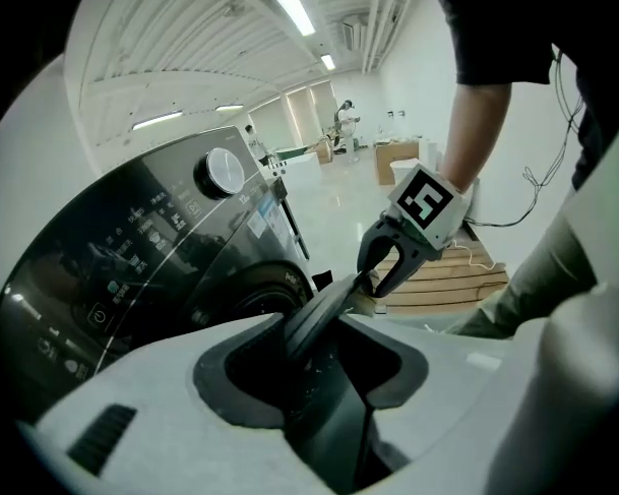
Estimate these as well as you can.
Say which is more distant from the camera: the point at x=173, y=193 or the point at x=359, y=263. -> It would be the point at x=359, y=263.
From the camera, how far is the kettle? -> This photo doesn't show any kettle.
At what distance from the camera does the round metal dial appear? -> I'd say 16.2 centimeters.
